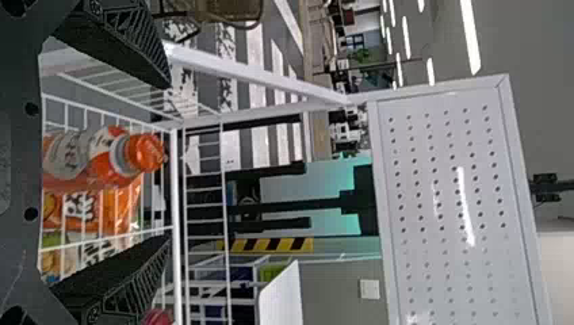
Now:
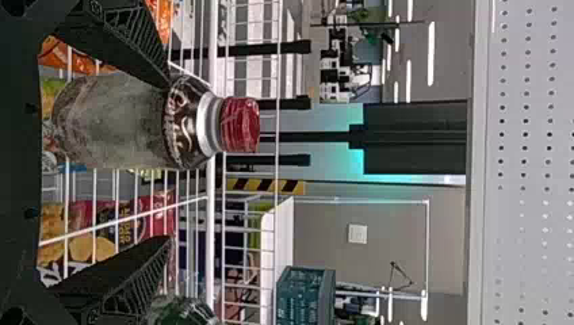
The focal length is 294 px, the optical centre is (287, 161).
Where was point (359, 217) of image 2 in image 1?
[368, 273]
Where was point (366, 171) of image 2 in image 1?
[363, 233]
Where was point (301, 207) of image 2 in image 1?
[309, 268]
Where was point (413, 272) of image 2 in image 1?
out of view
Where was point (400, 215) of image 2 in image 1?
hidden
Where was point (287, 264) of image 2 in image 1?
out of view
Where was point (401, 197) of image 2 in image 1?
hidden
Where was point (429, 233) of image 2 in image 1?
hidden
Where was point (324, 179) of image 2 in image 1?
[330, 234]
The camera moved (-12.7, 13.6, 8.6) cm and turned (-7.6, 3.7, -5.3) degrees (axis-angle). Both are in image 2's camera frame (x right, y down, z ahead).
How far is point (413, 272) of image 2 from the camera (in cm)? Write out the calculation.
In image 1: out of view, so can't triangulate
Depth by eye ~ 192.4 cm
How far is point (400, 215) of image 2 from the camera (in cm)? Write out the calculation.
In image 1: hidden, so can't triangulate
Depth by eye ~ 195.3 cm
